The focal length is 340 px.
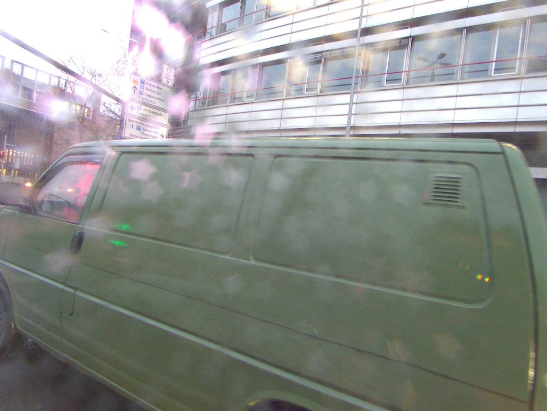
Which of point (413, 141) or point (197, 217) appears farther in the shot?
point (197, 217)

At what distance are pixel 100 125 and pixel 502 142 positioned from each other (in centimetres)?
1660

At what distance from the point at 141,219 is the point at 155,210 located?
10cm

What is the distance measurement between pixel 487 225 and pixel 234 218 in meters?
0.99

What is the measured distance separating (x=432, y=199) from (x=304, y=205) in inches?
19.4

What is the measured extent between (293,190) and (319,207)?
288 mm

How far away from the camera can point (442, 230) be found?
1310 millimetres

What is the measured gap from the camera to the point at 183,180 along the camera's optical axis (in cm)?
200

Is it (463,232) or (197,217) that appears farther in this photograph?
(197,217)

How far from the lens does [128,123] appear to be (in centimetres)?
1533

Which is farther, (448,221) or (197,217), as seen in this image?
(197,217)

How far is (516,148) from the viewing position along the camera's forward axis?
1318 mm

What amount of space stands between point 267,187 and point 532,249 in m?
1.01

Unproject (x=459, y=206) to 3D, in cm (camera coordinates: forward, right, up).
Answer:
(132, 72, -1)

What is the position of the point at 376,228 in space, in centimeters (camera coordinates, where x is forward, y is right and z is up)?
(124, 38, -8)

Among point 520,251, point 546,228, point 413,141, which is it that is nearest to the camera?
point 520,251

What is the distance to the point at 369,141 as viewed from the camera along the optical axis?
1545 millimetres

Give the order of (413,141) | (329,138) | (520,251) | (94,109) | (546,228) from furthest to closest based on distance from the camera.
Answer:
(94,109) > (329,138) > (413,141) > (546,228) > (520,251)

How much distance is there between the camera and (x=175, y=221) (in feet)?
6.01

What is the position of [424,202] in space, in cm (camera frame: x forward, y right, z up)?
(124, 55, 1)

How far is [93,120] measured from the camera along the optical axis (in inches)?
589

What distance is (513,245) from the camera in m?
1.08

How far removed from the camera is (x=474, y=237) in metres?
1.17
